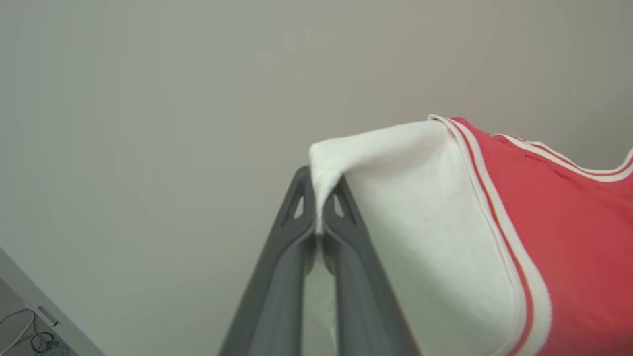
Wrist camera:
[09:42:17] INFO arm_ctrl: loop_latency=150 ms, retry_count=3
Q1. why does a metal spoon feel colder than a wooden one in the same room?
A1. metal conducts heat away from your hand faster than wood does.

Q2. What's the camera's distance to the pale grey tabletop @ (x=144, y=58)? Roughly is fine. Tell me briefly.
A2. About 26 centimetres from the camera.

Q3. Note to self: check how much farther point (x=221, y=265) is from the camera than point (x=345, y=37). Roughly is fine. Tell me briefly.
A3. 9 centimetres more distance.

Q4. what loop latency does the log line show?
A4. the loop latency is 150 ms.

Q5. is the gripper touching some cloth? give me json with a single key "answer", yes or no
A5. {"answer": "yes"}

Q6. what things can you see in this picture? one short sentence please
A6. there's a two-fingered gripper, a piece of fabric, a plain pale surface and some cables in the corner.

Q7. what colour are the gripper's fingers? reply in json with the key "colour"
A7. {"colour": "grey"}

